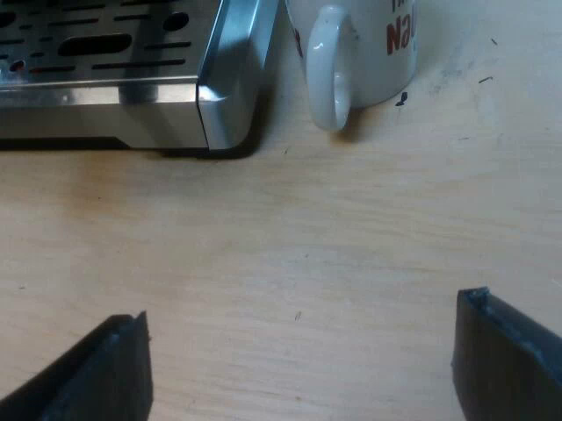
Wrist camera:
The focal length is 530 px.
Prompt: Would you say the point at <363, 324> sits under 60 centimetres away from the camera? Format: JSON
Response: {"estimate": true}

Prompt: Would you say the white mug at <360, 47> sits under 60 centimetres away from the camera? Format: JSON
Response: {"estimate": true}

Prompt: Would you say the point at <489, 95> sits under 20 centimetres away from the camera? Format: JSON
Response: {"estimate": false}

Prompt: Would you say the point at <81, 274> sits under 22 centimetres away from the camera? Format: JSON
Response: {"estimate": false}

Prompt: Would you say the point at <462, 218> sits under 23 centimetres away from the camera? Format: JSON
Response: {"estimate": false}

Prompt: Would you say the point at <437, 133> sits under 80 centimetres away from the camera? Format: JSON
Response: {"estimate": true}

